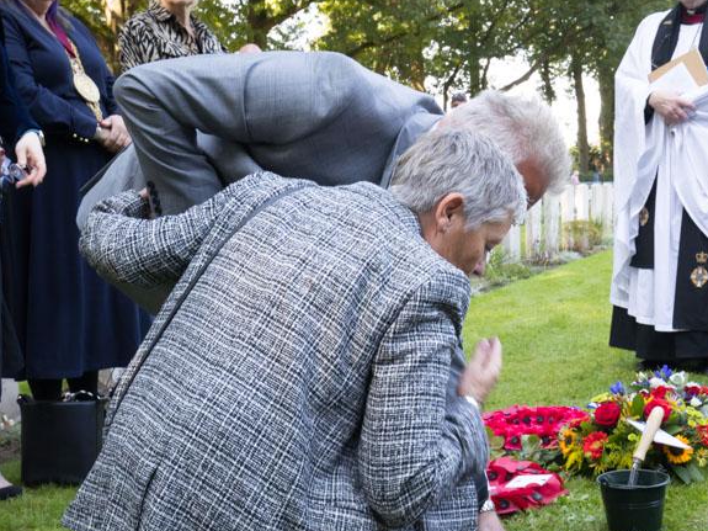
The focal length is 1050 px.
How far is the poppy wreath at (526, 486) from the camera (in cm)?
420.3
